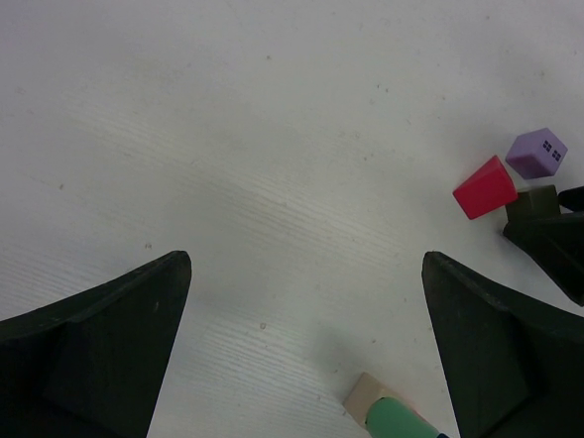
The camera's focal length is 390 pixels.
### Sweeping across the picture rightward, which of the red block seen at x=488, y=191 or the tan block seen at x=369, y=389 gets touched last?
the red block

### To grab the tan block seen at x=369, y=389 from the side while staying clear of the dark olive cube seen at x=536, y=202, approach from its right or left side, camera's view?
left

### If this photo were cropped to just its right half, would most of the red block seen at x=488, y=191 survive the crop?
yes

